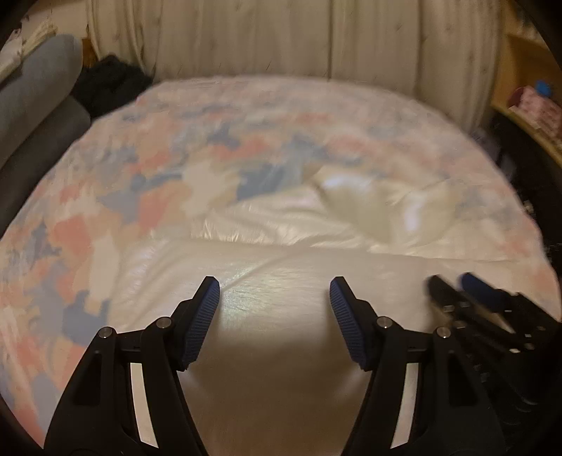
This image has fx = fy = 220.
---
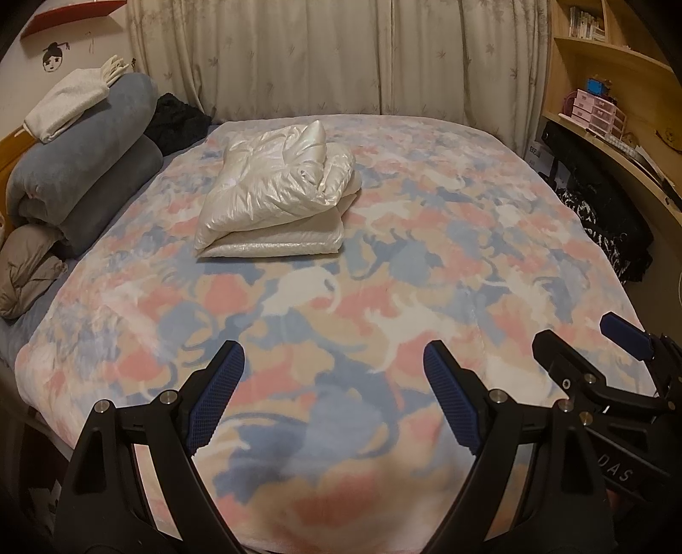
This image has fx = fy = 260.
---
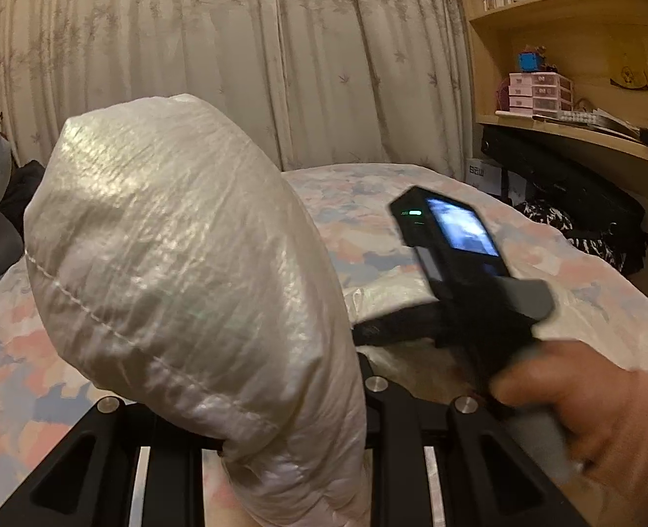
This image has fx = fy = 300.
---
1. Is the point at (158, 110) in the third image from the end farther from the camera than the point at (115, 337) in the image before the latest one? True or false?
true
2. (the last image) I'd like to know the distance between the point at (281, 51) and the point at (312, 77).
approx. 21.4cm
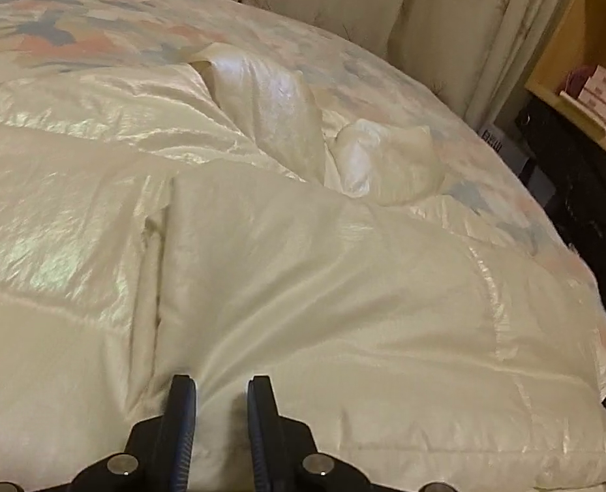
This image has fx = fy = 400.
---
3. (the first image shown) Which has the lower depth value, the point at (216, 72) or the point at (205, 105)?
the point at (205, 105)
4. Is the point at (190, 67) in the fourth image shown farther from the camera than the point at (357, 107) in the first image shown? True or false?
false
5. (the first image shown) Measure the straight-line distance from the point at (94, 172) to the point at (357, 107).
approx. 86.0cm
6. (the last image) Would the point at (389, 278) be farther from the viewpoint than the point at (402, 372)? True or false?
true
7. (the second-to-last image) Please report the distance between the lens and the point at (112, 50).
approx. 103.0cm
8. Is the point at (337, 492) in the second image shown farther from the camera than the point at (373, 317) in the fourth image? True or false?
true
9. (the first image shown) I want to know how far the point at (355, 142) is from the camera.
approx. 49.4cm
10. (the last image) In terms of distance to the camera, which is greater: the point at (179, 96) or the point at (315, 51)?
the point at (315, 51)
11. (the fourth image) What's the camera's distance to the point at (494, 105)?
approx. 137.6cm
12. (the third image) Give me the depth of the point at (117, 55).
approx. 105.2cm
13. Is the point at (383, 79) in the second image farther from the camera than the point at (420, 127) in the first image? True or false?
true
